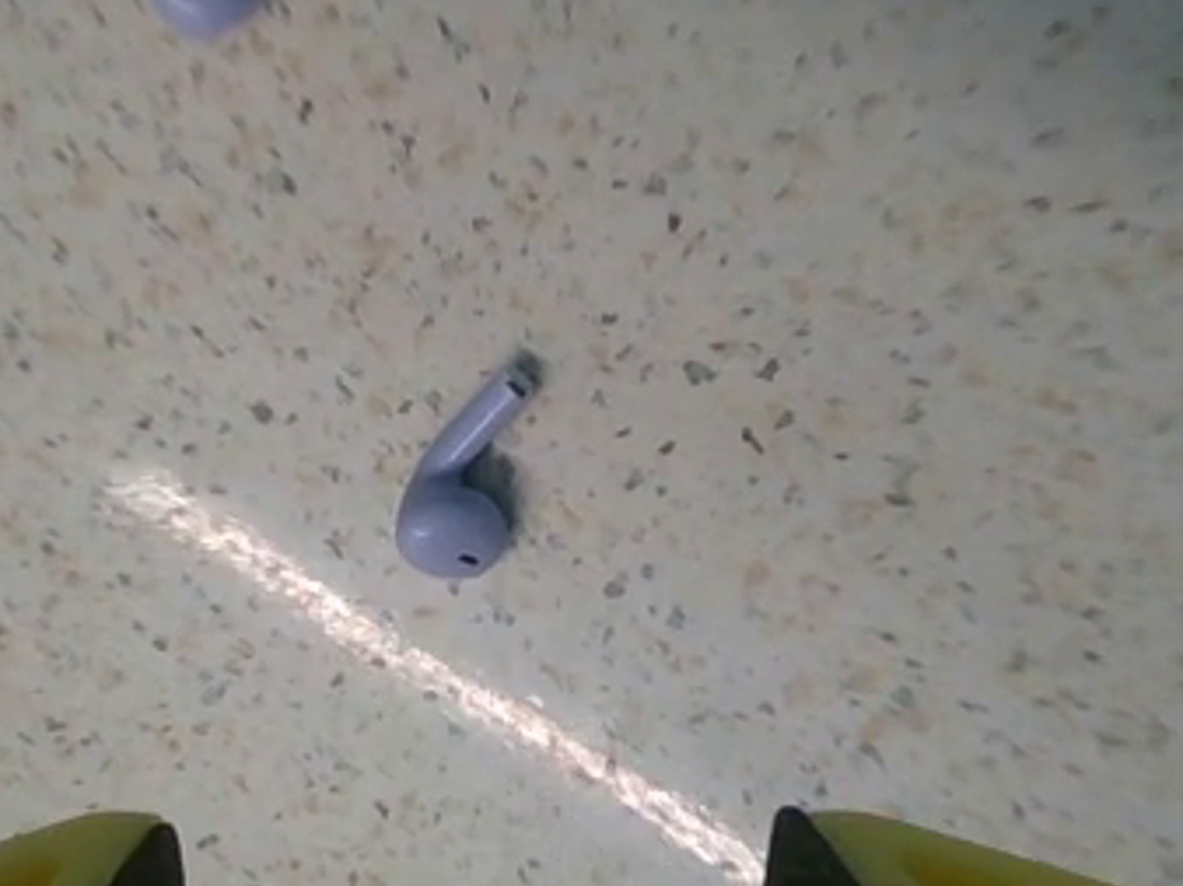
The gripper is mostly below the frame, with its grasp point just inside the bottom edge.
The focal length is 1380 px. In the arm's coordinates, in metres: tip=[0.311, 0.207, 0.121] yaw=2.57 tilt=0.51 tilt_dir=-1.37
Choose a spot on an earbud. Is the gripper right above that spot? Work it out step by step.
Earbud: at (453, 530)
Spot straight below the gripper: (752, 543)
Offset right in the image ≈ -0.043 m
Offset up in the image ≈ 0.001 m
Image right, in the arm's axes = (cos(yaw), sin(yaw)) = (cos(2.57), sin(2.57)) = (-0.841, 0.541)
Image up, in the arm's axes = (-sin(yaw), cos(yaw)) = (-0.541, -0.841)
Move = offset right × image right + offset up × image up = -0.043 × (-0.841, 0.541) + 0.001 × (-0.541, -0.841) = (0.036, -0.024) m
New position = tip + move = (0.311, 0.207) + (0.036, -0.024) = (0.347, 0.183) m
Distance to move = √(0.036² + (-0.024)²) = 0.043 m
Lined up (within 0.02 m)? 0.043 ≥ 0.02, so no
